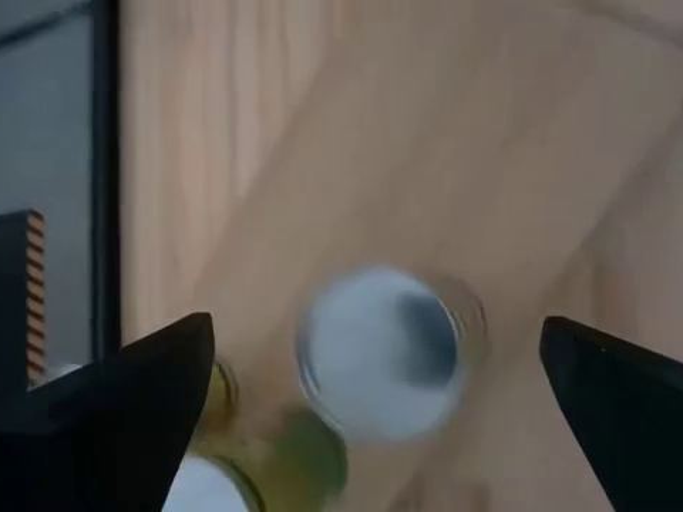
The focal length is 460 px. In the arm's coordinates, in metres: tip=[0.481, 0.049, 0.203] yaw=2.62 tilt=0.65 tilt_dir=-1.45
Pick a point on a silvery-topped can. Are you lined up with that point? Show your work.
Silvery-topped can: at (393, 324)
Spot straight below the gripper: (451, 338)
Gap right in the picture ≈ -0.022 m
Gap up in the picture ≈ 0.005 m
Picture right, in the arm's axes = (cos(yaw), sin(yaw)) = (cos(2.62), sin(2.62)) = (-0.867, 0.498)
Picture up, in the arm's axes = (-sin(yaw), cos(yaw)) = (-0.498, -0.867)
Move = gap right · picture right + gap up · picture up = -0.022 · (-0.867, 0.498) + 0.005 · (-0.498, -0.867) = (0.017, -0.015) m
New position = tip + move = (0.481, 0.049) + (0.017, -0.015) = (0.498, 0.034) m
Length of the move = √(0.017² + (-0.015)²) = 0.023 m
Lined up (within 0.02 m)? 0.023 ≥ 0.02, so no
